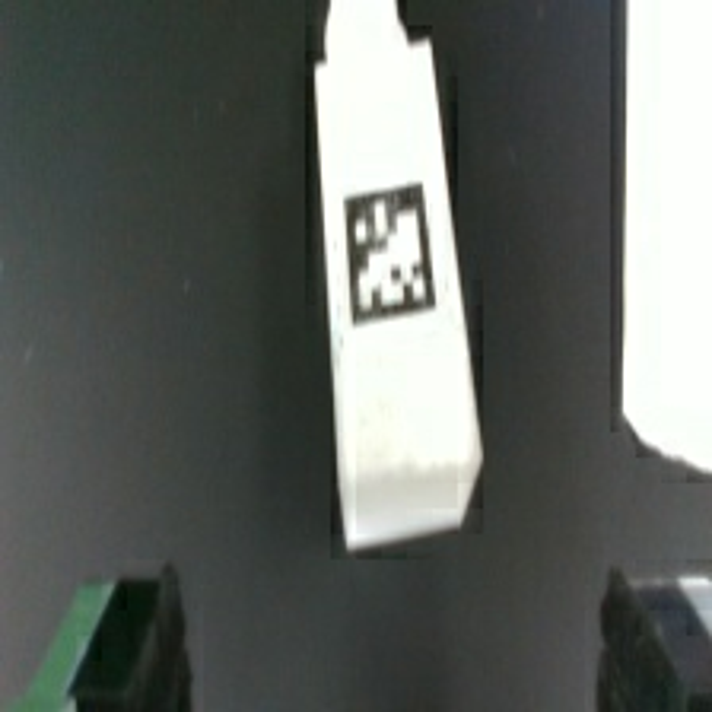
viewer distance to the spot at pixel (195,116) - 0.169 metres
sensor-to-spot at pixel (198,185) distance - 0.162 metres
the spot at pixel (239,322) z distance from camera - 0.150 metres
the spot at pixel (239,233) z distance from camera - 0.157 metres
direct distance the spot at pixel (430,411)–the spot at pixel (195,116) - 0.106 metres
